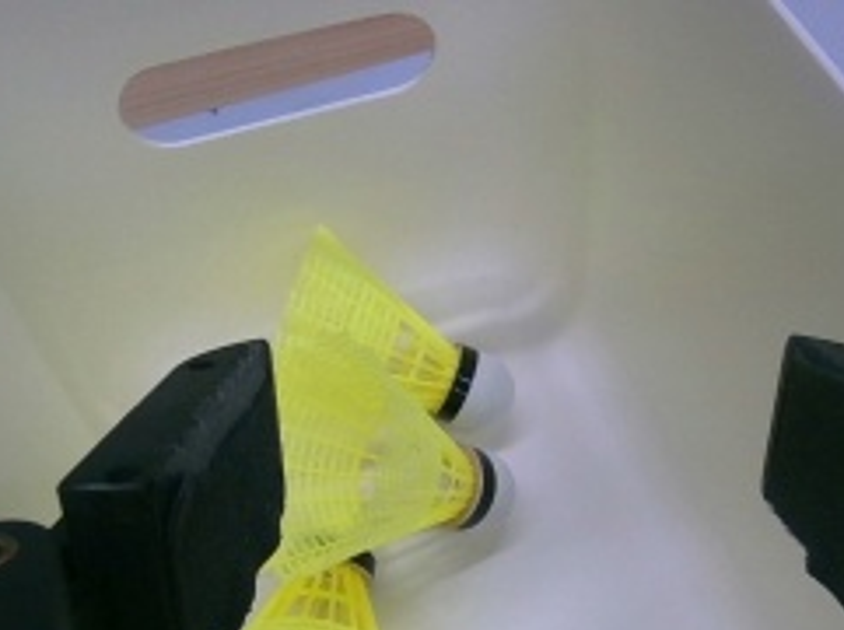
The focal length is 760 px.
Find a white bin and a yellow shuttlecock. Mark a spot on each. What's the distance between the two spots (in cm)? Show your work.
White bin: at (625, 194), depth ≈ 22.5 cm
Yellow shuttlecock: at (453, 376), depth ≈ 24.7 cm
Difference across the image ≈ 7.4 cm
Depth difference = 24.7 - 22.5 = 2.2 cm
Distance = √(difference across the image² + depth difference²) = √(7.4² + 2.2²) = 7.7 cm
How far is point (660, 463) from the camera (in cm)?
25.6
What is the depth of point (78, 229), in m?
0.204
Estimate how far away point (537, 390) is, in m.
0.276
